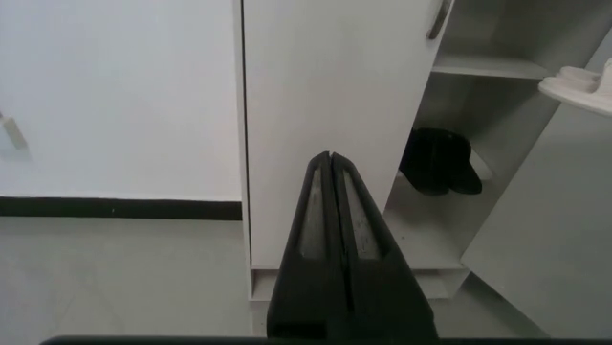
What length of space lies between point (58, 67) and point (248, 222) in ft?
1.68

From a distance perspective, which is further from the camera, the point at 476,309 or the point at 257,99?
the point at 476,309

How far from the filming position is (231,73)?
2.130ft

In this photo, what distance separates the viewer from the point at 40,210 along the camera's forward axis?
0.83 m

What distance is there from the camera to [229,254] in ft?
2.65

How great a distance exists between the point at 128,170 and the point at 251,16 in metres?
0.61

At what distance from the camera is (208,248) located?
2.677ft

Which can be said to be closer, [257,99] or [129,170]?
[257,99]

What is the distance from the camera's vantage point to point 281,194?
1.641ft

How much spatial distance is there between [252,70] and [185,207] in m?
0.59

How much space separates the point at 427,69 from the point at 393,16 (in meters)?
0.08

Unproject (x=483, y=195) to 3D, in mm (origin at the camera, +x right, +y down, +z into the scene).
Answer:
(371, 41, 650)

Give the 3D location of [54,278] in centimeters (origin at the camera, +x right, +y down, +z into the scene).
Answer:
(-58.7, 24.0, 73.3)

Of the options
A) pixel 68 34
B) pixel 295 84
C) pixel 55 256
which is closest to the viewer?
pixel 295 84

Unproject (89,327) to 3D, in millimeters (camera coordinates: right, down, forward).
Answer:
(-455, 319, 659)

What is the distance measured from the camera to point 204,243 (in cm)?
82.6

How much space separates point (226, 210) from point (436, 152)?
55.8 centimetres

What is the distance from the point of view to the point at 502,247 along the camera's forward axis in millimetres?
606

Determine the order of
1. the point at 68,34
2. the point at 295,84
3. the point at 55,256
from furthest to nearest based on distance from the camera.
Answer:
the point at 55,256 → the point at 68,34 → the point at 295,84

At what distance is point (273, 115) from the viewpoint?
1.355ft

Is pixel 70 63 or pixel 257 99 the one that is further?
pixel 70 63

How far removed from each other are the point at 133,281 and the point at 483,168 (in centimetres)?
82.3

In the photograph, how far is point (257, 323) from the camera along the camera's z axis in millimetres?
689
